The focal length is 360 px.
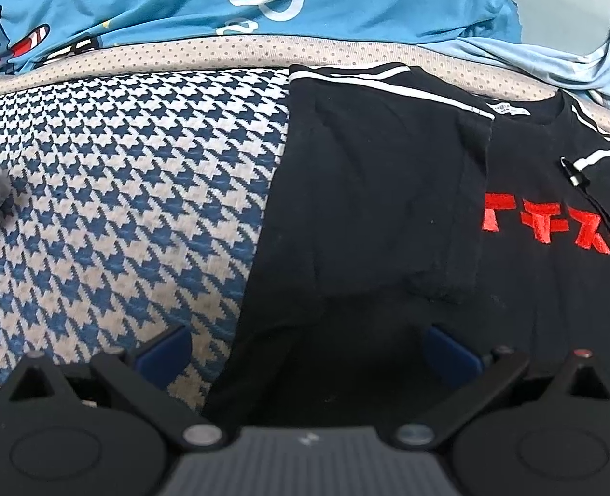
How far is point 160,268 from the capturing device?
0.614 feet

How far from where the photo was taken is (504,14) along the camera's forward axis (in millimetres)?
254

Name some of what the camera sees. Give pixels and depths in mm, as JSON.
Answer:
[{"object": "houndstooth bed", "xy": [117, 211], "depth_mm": 208}]

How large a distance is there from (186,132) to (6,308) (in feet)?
0.582

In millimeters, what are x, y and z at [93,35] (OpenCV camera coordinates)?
(-230, -229, 289)

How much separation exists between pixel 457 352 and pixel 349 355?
5.5 cm

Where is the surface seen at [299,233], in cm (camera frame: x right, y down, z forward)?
(-0.3, -0.8, 18.6)

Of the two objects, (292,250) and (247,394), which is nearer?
(247,394)

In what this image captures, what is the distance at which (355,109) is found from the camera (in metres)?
0.236

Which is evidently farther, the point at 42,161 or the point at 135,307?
the point at 42,161

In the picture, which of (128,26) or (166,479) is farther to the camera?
(128,26)

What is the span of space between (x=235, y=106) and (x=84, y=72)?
0.673ft

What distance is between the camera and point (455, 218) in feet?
0.630

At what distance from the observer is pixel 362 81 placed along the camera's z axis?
24.3cm

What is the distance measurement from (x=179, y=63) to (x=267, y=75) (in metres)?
0.094

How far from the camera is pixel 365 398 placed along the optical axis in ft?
0.468

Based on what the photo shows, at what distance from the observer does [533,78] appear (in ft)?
0.902

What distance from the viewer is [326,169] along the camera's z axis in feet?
0.680
